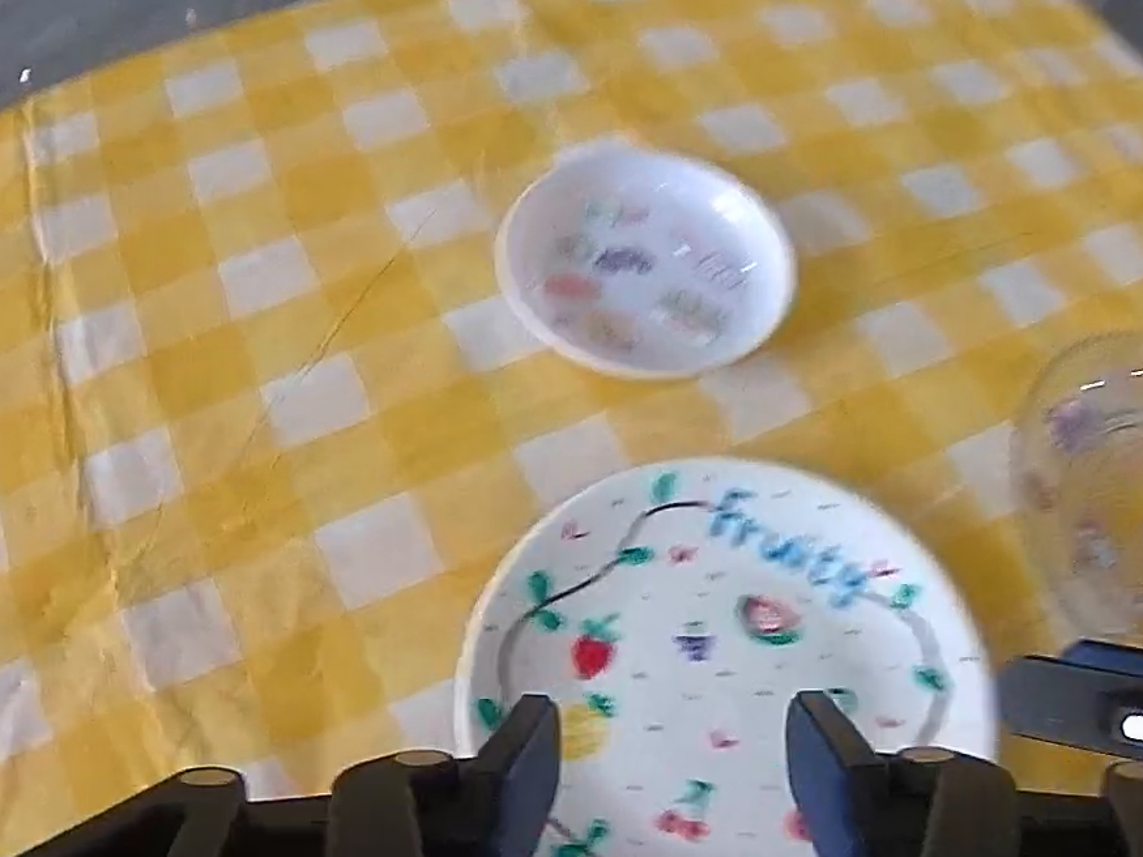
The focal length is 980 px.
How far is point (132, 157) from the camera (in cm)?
32.1
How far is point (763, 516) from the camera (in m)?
0.284
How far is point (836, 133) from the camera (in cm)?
38.1
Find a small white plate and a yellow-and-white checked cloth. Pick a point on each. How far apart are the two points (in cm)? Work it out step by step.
Small white plate: pixel (640, 263), depth ~ 32.7 cm
Yellow-and-white checked cloth: pixel (126, 440), depth ~ 27.0 cm
Offset in the image plane ~ 17.1 cm
Depth offset = 32.7 - 27.0 = 5.7 cm
Total distance = sqrt(offset in the image plane**2 + depth offset**2) = sqrt(17.1**2 + 5.7**2) = 18.0 cm
